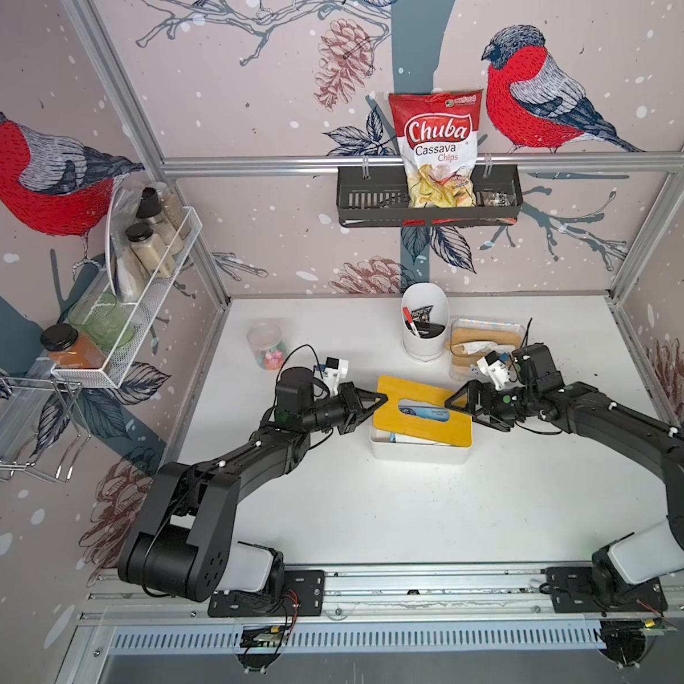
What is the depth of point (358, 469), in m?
0.90
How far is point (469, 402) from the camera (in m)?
0.77
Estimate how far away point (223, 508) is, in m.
0.45
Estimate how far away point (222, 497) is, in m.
0.45
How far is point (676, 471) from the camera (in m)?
0.45
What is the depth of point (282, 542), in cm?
80.9
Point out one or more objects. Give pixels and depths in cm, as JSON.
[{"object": "white pen holder cup", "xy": [424, 306], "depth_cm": 105.3}]
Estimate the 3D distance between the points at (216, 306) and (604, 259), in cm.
117.4
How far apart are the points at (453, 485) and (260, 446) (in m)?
0.45
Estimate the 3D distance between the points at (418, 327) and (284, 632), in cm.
66.6
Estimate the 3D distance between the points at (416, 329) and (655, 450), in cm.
62.0
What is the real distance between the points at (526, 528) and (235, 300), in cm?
98.7
